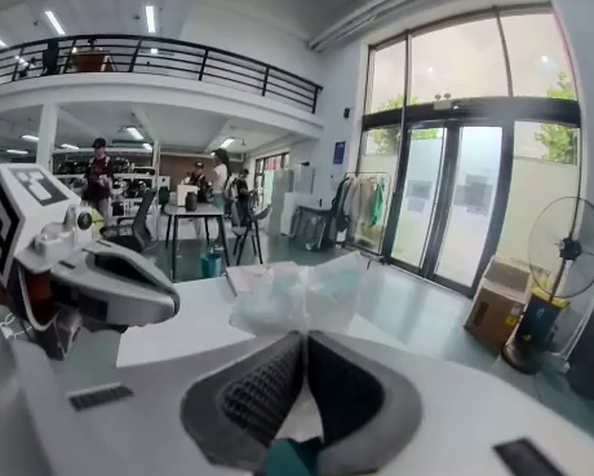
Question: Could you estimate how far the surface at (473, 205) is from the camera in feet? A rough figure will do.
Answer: In camera coordinates, the surface at (473, 205) has a depth of 7 ft.

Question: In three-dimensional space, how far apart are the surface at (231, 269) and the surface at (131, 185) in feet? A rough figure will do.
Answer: The Euclidean distance from the surface at (231, 269) to the surface at (131, 185) measures 12 ft.

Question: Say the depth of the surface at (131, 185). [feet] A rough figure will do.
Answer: The estimated depth of the surface at (131, 185) from the camera is 9 ft.

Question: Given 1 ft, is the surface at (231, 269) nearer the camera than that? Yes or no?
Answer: No

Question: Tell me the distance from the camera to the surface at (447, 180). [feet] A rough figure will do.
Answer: Relative to the camera, the surface at (447, 180) sits at a depth of 8 ft.

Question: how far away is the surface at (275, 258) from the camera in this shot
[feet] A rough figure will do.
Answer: The distance from the camera to the surface at (275, 258) is 10 ft.

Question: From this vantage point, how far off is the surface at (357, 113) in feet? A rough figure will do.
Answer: Looking through the camera, the surface at (357, 113) is about 11 ft away.

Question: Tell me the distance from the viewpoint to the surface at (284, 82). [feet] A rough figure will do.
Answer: The estimated depth of the surface at (284, 82) from the camera is 12 ft.

